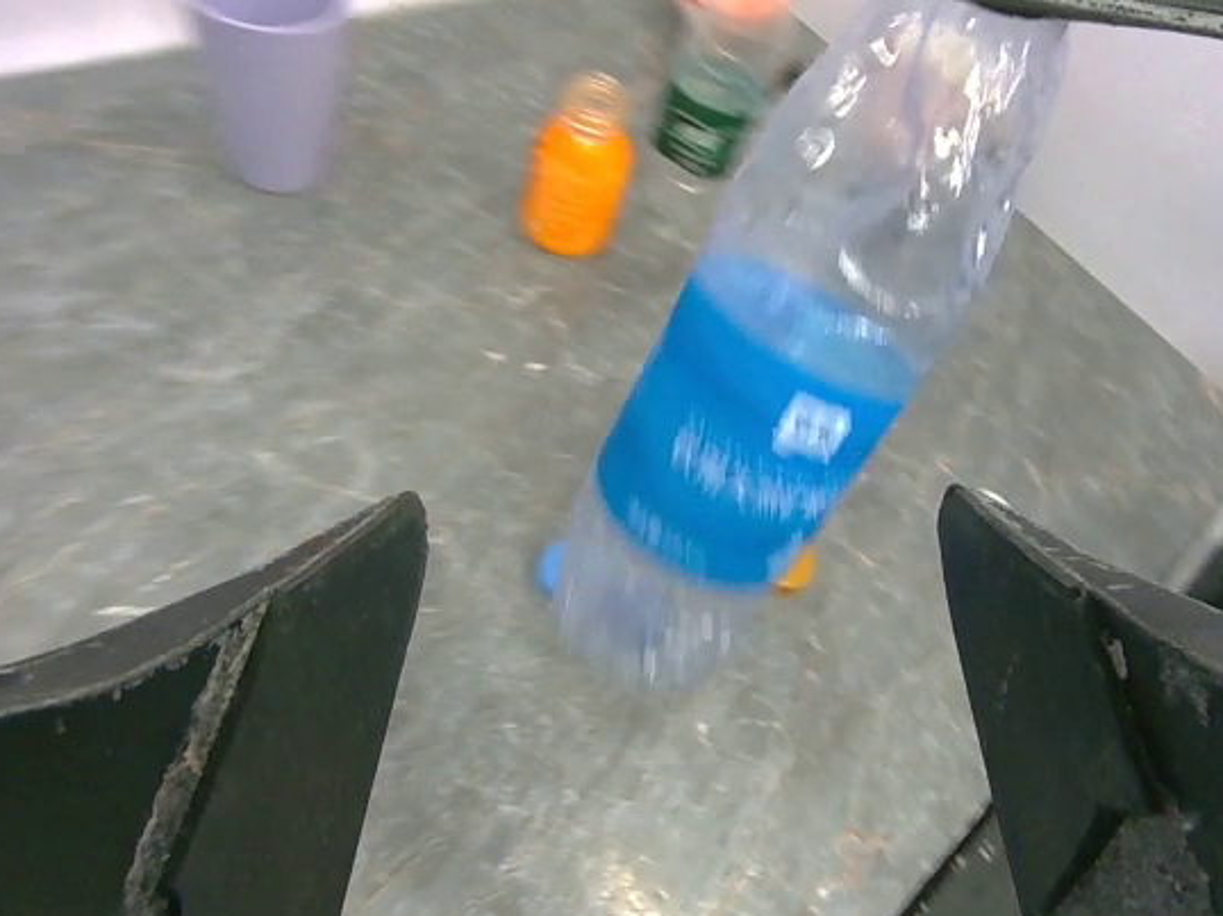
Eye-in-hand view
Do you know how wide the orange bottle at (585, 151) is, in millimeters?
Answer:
About 59 millimeters
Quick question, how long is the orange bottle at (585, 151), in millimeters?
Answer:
About 120 millimeters
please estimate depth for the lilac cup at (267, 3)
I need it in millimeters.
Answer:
About 525 millimeters
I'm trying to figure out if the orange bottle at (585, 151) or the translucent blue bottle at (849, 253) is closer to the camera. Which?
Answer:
The translucent blue bottle
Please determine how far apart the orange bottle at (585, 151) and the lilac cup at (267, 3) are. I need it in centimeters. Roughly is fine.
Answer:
About 21 centimeters
